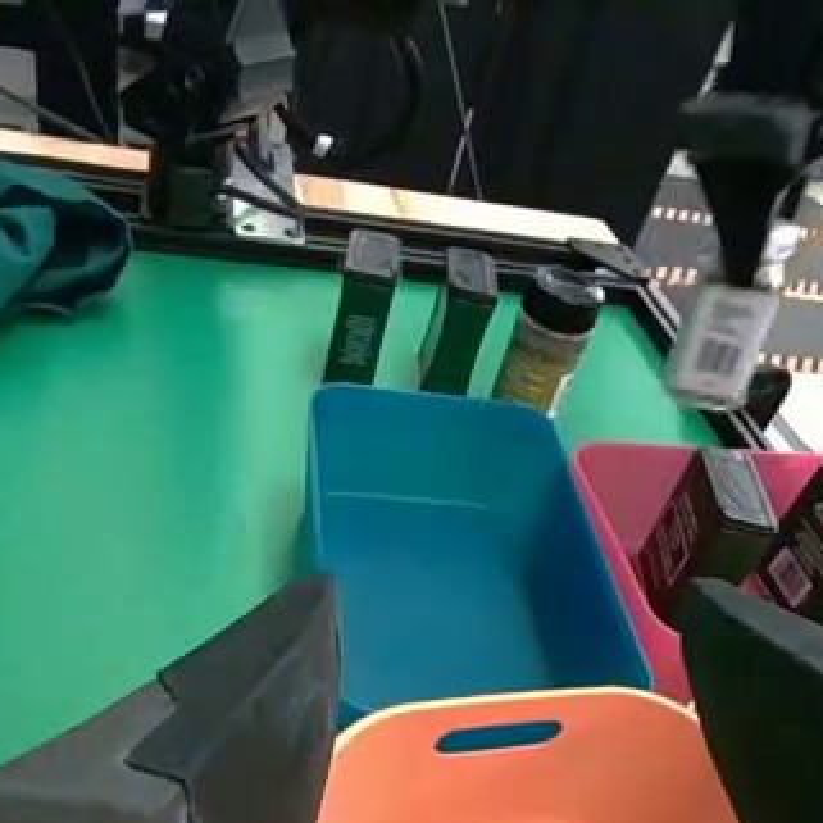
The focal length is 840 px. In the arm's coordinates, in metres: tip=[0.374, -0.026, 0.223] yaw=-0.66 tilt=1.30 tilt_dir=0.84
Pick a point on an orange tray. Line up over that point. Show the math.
Orange tray: at (514, 814)
Where the gripper would land: below the image
Gap right in the image ≈ 0.067 m
Gap up in the image ≈ 0.100 m
Image right, in the arm's axes = (cos(yaw), sin(yaw)) = (cos(-0.66), sin(-0.66)) = (0.790, -0.613)
Image up, in the arm's axes = (-sin(yaw), cos(yaw)) = (0.613, 0.790)
Move = gap right * image right + gap up * image up = 0.067 * (0.790, -0.613) + 0.100 * (0.613, 0.790) = (0.114, 0.038) m
New position = tip + move = (0.374, -0.026) + (0.114, 0.038) = (0.488, 0.012) m
Length of the move = sqrt(0.114^2 + 0.038^2) = 0.120 m
Lined up to begin with (within 0.02 m)? 0.120 >= 0.02, so no
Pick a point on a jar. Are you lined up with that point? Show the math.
Jar: at (719, 337)
Where the gripper would land: below the image
Gap right in the image ≈ 0.168 m
Gap up in the image ≈ 0.335 m
Image right, in the arm's axes = (cos(yaw), sin(yaw)) = (cos(-0.66), sin(-0.66)) = (0.790, -0.613)
Image up, in the arm's axes = (-sin(yaw), cos(yaw)) = (0.613, 0.790)
Move = gap right * image right + gap up * image up = 0.168 * (0.790, -0.613) + 0.335 * (0.613, 0.790) = (0.338, 0.162) m
New position = tip + move = (0.374, -0.026) + (0.338, 0.162) = (0.712, 0.136) m
Length of the move = sqrt(0.338^2 + 0.162^2) = 0.375 m
Lined up (within 0.02 m)? 0.375 >= 0.02, so no
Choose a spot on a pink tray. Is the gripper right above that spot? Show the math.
Pink tray: at (631, 508)
Where the gripper would land: below the image
Gap right in the image ≈ 0.140 m
Gap up in the image ≈ 0.278 m
Image right, in the arm's axes = (cos(yaw), sin(yaw)) = (cos(-0.66), sin(-0.66)) = (0.790, -0.613)
Image up, in the arm's axes = (-sin(yaw), cos(yaw)) = (0.613, 0.790)
Move = gap right * image right + gap up * image up = 0.140 * (0.790, -0.613) + 0.278 * (0.613, 0.790) = (0.281, 0.134) m
New position = tip + move = (0.374, -0.026) + (0.281, 0.134) = (0.655, 0.108) m
Length of the move = sqrt(0.281^2 + 0.134^2) = 0.311 m
Lined up (within 0.02 m)? 0.311 >= 0.02, so no
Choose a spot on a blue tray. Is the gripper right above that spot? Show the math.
Blue tray: at (455, 583)
Where the gripper would land: below the image
Gap right in the image ≈ 0.048 m
Gap up in the image ≈ 0.231 m
Image right, in the arm's axes = (cos(yaw), sin(yaw)) = (cos(-0.66), sin(-0.66)) = (0.790, -0.613)
Image up, in the arm's axes = (-sin(yaw), cos(yaw)) = (0.613, 0.790)
Move = gap right * image right + gap up * image up = 0.048 * (0.790, -0.613) + 0.231 * (0.613, 0.790) = (0.180, 0.153) m
New position = tip + move = (0.374, -0.026) + (0.180, 0.153) = (0.554, 0.127) m
Length of the move = sqrt(0.180^2 + 0.153^2) = 0.236 m
Lined up (within 0.02 m)? 0.236 >= 0.02, so no
